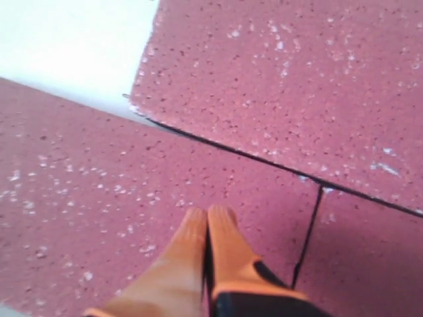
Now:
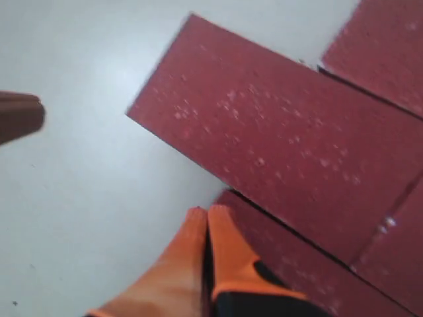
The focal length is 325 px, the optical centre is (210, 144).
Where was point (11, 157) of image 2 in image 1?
out of view
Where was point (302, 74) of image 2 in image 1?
[131, 136]
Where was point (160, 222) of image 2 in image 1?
out of view
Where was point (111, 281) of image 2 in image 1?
out of view
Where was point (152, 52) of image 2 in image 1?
out of view
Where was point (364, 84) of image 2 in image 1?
[216, 139]
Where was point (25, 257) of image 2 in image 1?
out of view
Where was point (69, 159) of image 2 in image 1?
out of view
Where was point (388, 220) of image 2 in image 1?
out of view
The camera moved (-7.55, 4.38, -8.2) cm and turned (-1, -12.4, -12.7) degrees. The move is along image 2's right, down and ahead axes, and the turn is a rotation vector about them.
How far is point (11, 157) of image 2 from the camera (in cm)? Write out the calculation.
Match in image 1: out of view, so can't triangulate
Estimated depth ≈ 40.7 cm
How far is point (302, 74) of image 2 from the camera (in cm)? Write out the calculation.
Match in image 1: (131, 136)
Lens distortion: small
Without the rotation = (131, 136) rotated by (1, 12.4, 12.7) degrees = (206, 122)
Shift in x = 206 - 302 = -96 px
Pixels from centre = 206 - 210 = -4 px
Depth = (focal length × move right - pixels from centre × move ahead) / shift = (325 × (-7.55) - (-4) × (-8.2)) / (-96) = (-2453.75 - 32.8) / (-96) = -2486.55 / (-96) = 25.9 cm
